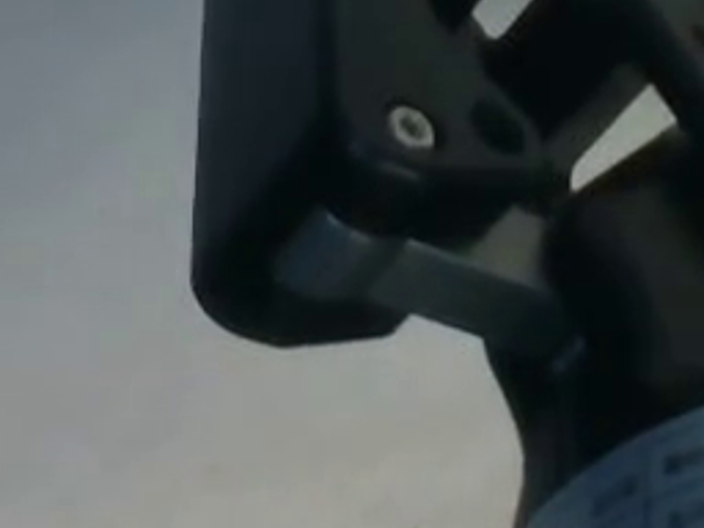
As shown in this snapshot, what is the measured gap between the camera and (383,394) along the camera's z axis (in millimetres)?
367

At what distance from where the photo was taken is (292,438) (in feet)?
1.238

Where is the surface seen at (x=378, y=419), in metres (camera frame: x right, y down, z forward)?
(0.006, 0.034, 0.374)

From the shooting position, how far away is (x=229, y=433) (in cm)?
37.5

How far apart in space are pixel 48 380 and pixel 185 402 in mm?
29

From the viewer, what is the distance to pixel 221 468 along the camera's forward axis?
385mm

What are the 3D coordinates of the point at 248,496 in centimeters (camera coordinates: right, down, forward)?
(-2.3, 5.3, 39.2)

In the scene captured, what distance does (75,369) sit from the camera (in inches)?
14.12

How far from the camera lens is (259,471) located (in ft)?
1.266

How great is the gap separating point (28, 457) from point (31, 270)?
59 mm

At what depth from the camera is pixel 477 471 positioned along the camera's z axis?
1.275 ft

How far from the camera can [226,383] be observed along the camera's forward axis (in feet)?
1.193

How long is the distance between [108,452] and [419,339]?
0.075 m

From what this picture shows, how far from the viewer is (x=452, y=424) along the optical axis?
376mm

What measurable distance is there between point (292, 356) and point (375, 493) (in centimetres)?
5.2

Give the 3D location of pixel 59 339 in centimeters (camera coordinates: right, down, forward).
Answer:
(-5.9, 1.5, 35.2)
